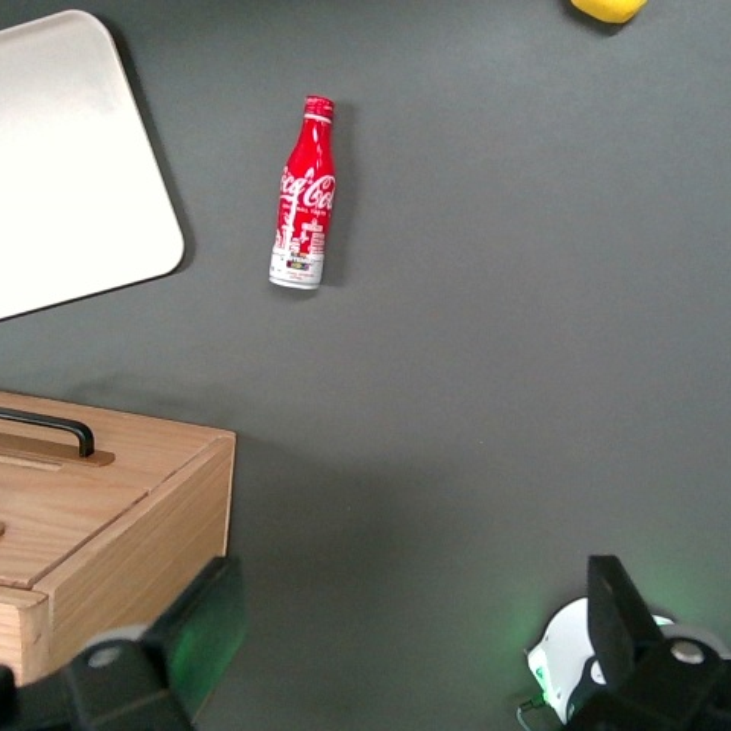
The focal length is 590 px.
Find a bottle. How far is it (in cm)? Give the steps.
Pixel: (308, 181)
Edge pixels: (295, 286), (318, 96)
Size in the image = sqrt((318 - 295)^2 + (286 - 96)^2) = 191 px
Physical size: about 18.8 cm
Depth = focal length * physical size / size in the image = 590 * 18.8 / 191 = 58.1 cm
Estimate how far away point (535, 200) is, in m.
0.617
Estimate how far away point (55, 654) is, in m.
0.387
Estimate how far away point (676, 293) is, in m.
0.634
